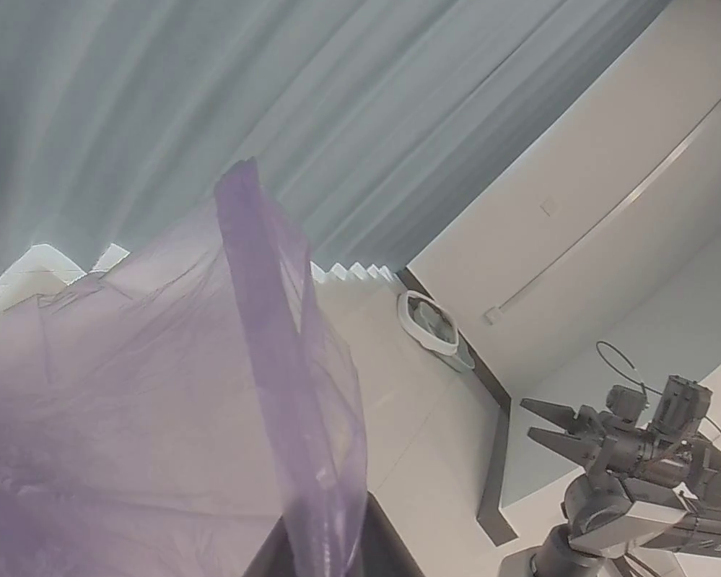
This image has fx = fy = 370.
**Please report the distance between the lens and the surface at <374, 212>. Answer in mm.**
approx. 1413 mm

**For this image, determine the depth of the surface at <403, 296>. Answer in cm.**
approx. 211.1 cm

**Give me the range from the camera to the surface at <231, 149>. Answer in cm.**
approx. 71.0 cm

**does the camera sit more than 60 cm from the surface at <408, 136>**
yep

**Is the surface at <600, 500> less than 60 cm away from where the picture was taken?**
yep

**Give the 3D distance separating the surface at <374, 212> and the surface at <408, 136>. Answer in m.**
approx. 0.357 m

